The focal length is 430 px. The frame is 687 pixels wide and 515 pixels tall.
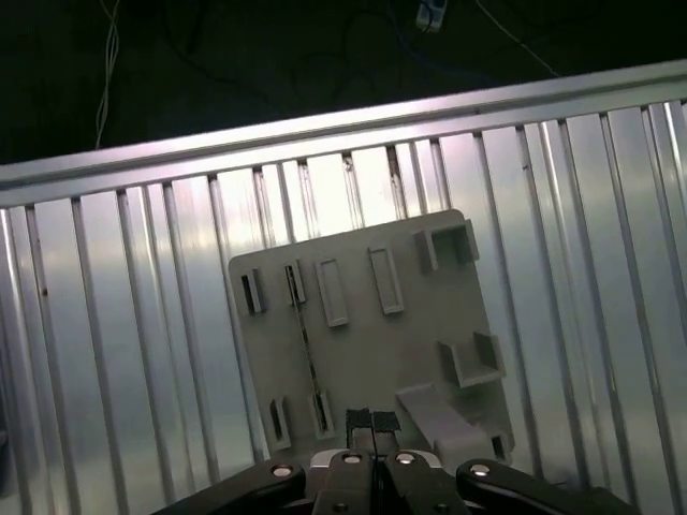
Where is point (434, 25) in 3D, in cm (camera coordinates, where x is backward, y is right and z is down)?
(-121.3, 26.6, -68.6)

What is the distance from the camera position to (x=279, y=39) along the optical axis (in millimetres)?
1193

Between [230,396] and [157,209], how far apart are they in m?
0.173

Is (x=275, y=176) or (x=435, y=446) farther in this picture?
(x=275, y=176)

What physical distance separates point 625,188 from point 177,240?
0.403 meters

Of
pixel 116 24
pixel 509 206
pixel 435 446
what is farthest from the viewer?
pixel 116 24

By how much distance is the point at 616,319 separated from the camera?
0.376 metres

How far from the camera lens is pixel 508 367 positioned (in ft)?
1.219

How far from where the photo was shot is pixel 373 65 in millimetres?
1199

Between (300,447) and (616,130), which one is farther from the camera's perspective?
(616,130)

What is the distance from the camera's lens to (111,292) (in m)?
0.363

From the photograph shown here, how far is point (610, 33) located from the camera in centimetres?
123.7

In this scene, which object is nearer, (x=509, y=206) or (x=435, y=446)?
(x=435, y=446)

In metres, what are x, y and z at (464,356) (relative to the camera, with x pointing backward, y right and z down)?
(-0.362, 0.104, 0.079)

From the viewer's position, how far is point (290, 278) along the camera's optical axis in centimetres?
33.8

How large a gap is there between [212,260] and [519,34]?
1.253 m

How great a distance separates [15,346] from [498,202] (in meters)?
0.436

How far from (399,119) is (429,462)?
0.319 m

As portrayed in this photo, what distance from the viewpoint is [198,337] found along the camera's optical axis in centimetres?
36.4

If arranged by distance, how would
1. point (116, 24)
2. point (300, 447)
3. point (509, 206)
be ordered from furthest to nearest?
point (116, 24) → point (509, 206) → point (300, 447)

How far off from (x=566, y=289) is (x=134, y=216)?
0.385 meters

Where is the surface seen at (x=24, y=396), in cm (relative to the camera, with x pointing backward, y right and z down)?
(-35.6, -26.9, 11.2)

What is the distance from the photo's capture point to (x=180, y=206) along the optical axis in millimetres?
369
